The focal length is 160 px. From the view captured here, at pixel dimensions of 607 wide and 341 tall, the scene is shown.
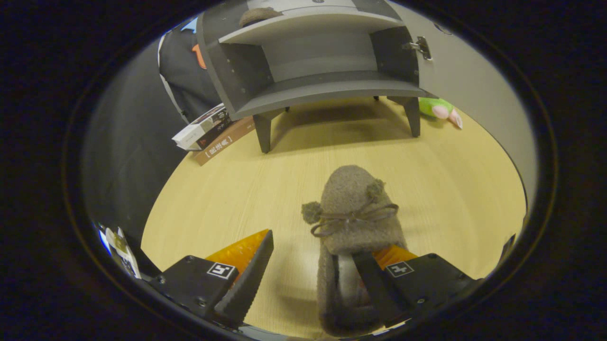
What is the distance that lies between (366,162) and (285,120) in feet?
1.06

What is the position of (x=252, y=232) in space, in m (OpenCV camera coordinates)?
(-0.079, 0.093, 0.201)

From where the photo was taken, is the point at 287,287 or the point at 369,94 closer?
the point at 287,287

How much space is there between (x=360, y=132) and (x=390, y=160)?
0.12m

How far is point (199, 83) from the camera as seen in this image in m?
0.50

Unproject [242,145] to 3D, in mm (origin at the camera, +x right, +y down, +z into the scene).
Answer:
(-187, -101, 404)

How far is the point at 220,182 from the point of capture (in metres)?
0.31

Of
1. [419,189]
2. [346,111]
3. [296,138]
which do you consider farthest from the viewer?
[346,111]

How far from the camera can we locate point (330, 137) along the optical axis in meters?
0.34

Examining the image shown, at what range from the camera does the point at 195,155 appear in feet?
1.19

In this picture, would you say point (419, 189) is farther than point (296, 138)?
No

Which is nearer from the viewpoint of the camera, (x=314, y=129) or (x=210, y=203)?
(x=210, y=203)

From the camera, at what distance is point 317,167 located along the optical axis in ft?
0.91

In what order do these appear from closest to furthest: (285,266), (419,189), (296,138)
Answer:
(285,266) < (419,189) < (296,138)

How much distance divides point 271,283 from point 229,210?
6.36 inches

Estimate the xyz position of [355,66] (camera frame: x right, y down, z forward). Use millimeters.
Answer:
(148, -397, 350)

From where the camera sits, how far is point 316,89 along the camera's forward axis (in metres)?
0.23

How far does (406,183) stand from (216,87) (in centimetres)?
35.5

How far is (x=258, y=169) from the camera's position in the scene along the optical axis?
12.22 inches

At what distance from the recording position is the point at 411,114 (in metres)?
0.25

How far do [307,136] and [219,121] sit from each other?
0.28m

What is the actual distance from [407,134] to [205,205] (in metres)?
0.48

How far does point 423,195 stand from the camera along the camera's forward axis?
177mm
